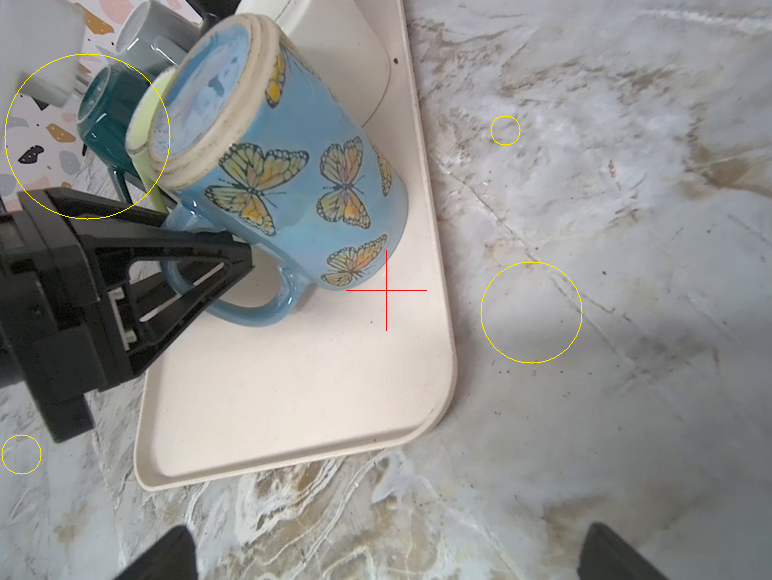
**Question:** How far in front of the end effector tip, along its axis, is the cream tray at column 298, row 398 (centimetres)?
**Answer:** Roughly 13.8 cm ahead of the tips.

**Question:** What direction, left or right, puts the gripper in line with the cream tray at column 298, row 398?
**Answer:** The cream tray at column 298, row 398? left.

